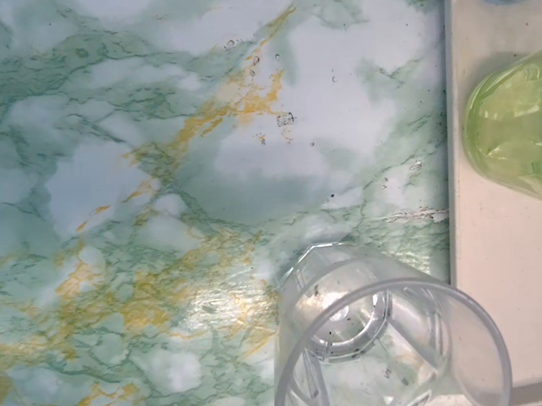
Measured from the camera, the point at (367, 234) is 21.7 cm away.
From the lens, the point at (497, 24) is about 20.4 cm away.
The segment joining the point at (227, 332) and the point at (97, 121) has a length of 12.0 cm.
